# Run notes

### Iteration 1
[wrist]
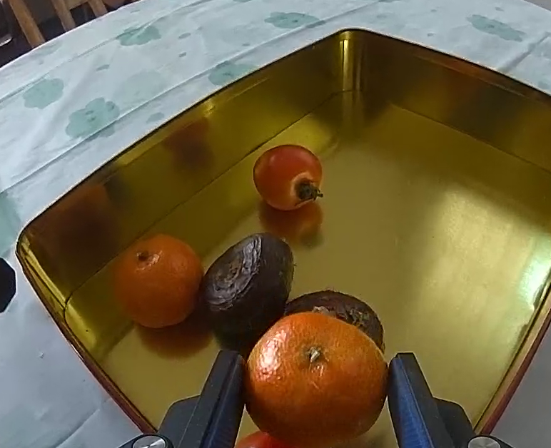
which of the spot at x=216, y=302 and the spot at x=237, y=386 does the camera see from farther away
The spot at x=216, y=302, by depth.

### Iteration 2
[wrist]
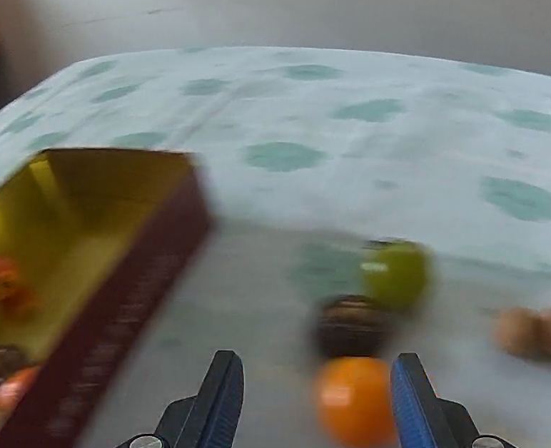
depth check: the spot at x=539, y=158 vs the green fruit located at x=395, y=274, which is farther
The spot at x=539, y=158, by depth.
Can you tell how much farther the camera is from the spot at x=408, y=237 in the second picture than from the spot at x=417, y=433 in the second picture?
By about 17.6 centimeters.
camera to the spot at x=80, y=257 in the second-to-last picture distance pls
That's 18.5 centimeters.
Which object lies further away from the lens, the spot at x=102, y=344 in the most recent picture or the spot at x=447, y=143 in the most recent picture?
The spot at x=447, y=143 in the most recent picture is deeper.
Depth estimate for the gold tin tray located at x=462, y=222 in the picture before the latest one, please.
Maybe 19.8 centimeters.
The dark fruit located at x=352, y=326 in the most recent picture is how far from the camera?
Roughly 19.2 centimeters.
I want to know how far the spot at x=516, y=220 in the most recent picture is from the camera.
Looks like 25.2 centimeters.
